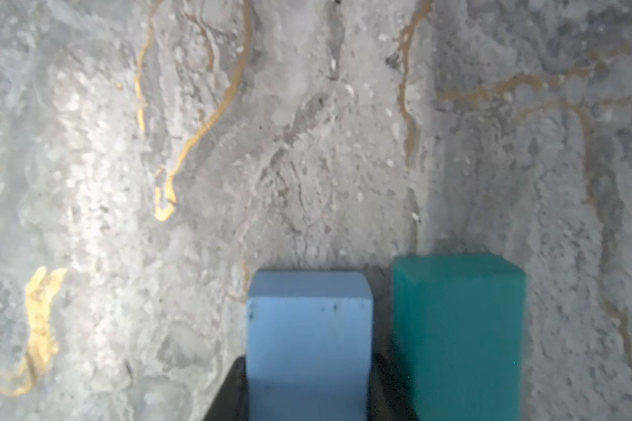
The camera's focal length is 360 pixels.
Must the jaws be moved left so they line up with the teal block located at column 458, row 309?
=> no
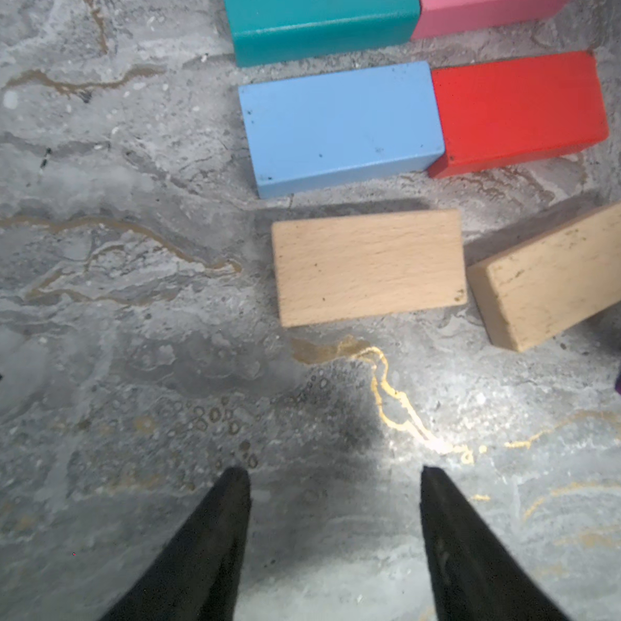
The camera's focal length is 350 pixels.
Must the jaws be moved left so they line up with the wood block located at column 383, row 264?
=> no
